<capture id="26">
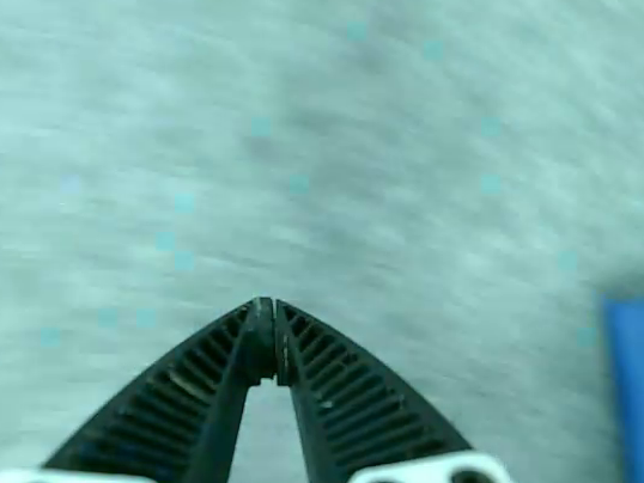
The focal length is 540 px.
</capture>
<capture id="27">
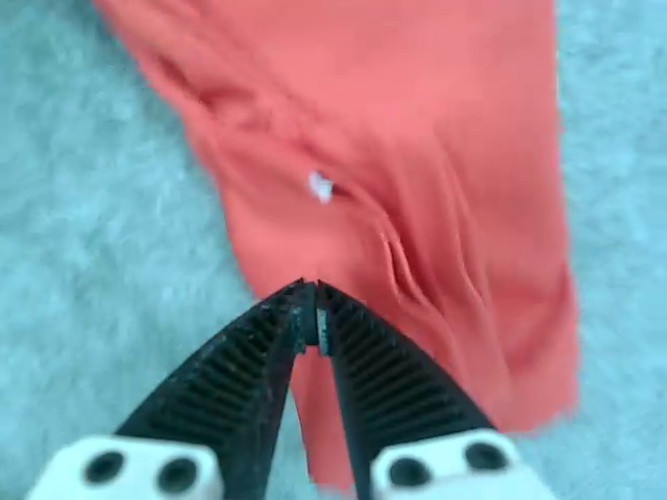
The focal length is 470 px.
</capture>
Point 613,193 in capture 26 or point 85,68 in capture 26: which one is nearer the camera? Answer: Point 85,68 in capture 26
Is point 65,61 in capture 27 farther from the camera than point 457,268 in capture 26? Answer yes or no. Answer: No
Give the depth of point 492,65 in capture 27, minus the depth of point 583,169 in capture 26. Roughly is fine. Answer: -79 millimetres
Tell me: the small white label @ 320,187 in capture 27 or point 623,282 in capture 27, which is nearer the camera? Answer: The small white label @ 320,187 in capture 27
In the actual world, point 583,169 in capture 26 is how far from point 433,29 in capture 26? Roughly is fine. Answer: 87 millimetres
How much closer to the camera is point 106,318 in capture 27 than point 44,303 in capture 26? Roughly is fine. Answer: 28 millimetres
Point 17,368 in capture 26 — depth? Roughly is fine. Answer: 198 millimetres
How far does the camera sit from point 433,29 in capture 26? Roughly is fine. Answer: 224 millimetres
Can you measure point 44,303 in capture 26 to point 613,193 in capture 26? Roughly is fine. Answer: 235 millimetres
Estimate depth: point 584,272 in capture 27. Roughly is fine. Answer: 208 millimetres
